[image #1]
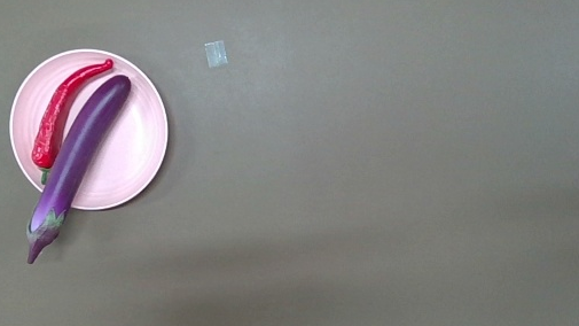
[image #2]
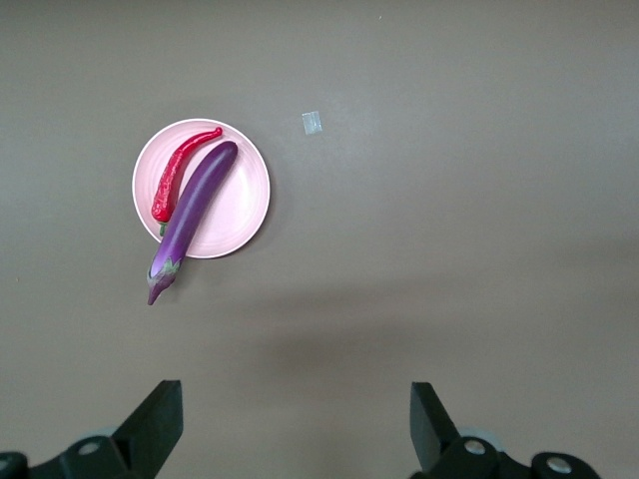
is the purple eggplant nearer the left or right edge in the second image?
left

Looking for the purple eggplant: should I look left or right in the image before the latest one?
left

